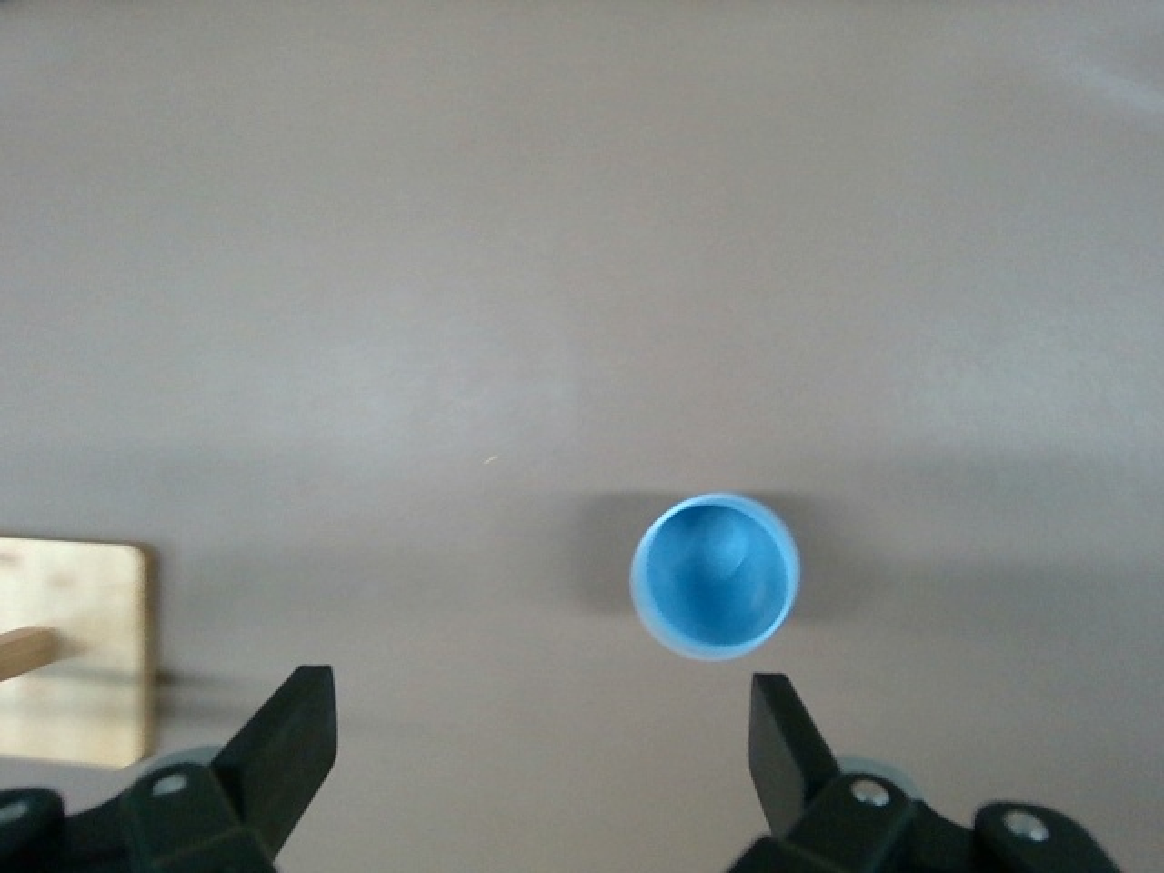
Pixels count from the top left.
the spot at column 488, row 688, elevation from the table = 0.0 cm
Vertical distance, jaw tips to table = 29.4 cm
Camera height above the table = 45.4 cm
